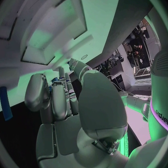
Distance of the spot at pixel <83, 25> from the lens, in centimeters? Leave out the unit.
4.1
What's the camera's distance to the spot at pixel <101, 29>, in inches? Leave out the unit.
3.3
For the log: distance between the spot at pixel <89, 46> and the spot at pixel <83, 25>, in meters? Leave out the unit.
0.088
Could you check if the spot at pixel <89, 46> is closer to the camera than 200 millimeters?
yes
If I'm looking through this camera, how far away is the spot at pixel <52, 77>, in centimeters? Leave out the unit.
15.3
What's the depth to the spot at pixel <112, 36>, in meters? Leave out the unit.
0.132
